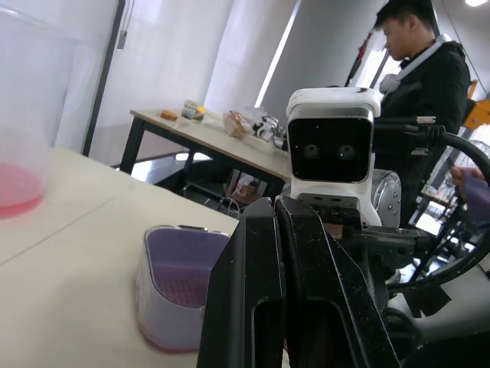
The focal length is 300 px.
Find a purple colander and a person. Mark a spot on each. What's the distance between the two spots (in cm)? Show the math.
Purple colander: at (180, 287), depth ≈ 38.0 cm
Person: at (425, 69), depth ≈ 97.1 cm
Difference in the image plane ≈ 83.7 cm
Depth difference = 97.1 - 38.0 = 59.1 cm
Total distance = √(difference in the image plane² + depth difference²) = √(83.7² + 59.1²) = 102.5 cm
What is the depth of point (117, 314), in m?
0.327
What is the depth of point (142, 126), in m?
1.257
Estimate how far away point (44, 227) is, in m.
0.418
